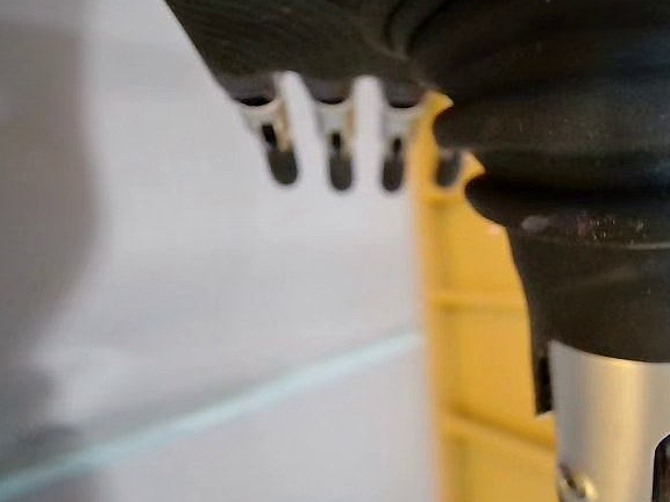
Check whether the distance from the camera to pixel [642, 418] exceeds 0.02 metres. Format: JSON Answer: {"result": true}
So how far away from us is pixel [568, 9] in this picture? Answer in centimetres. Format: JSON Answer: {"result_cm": 3.9}
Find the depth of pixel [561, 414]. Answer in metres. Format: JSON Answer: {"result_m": 0.061}
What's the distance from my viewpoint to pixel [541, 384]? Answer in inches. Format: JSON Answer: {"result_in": 2.5}
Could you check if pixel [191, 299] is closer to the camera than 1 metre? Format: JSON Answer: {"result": true}
